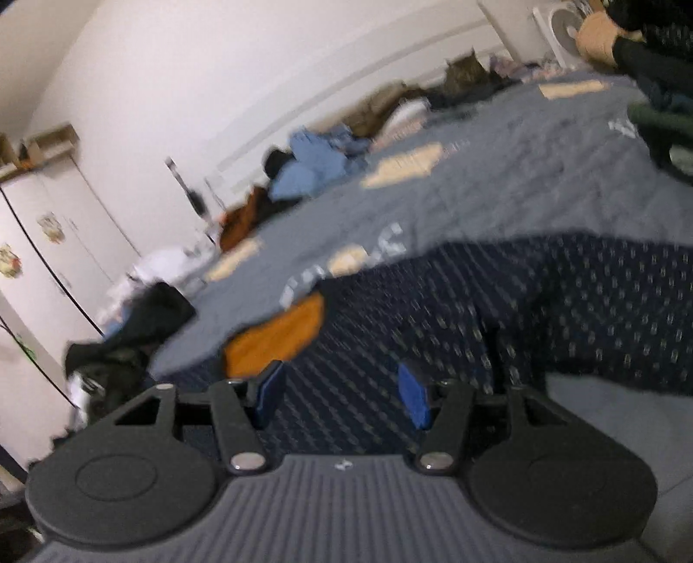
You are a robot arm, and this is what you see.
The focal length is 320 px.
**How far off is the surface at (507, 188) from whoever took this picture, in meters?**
0.353 meters

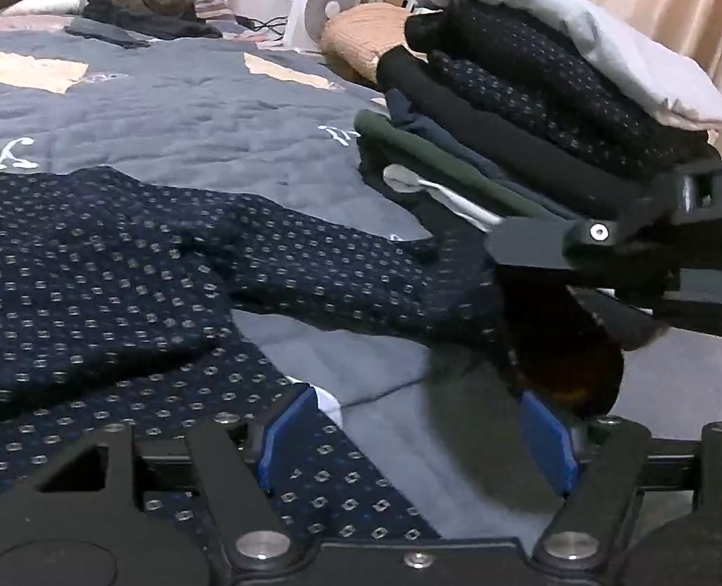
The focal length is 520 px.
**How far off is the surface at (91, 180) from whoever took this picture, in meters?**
0.358 meters

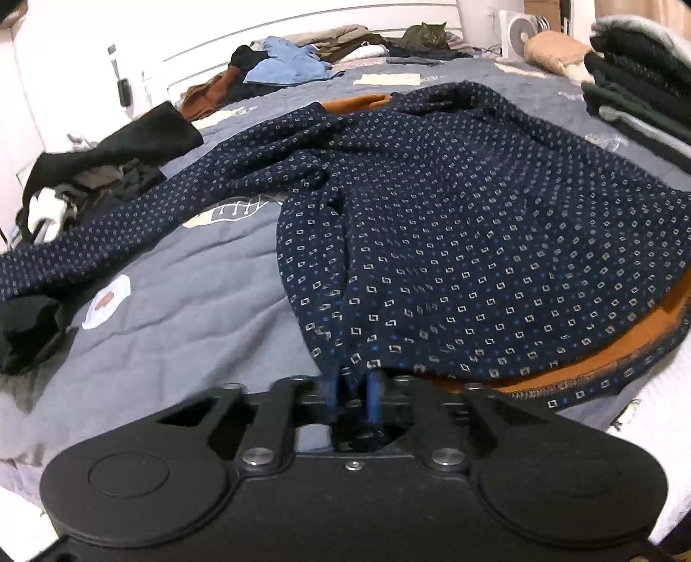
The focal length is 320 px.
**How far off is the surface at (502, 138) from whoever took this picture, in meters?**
0.344 meters

